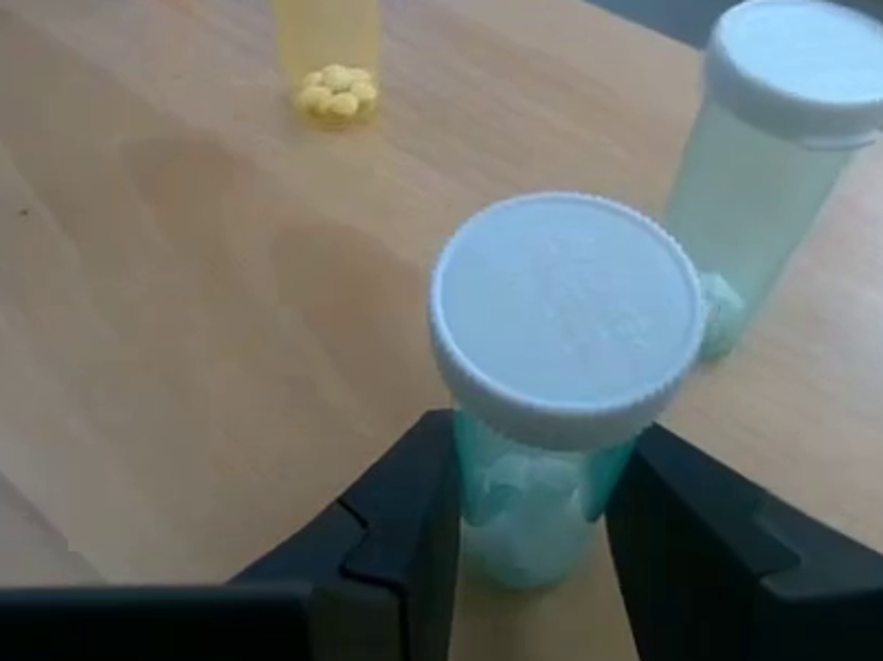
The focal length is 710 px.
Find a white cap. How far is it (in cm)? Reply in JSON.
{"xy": [565, 284], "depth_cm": 6.9}
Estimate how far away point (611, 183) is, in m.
0.167
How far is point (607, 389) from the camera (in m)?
0.063
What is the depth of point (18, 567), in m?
0.109
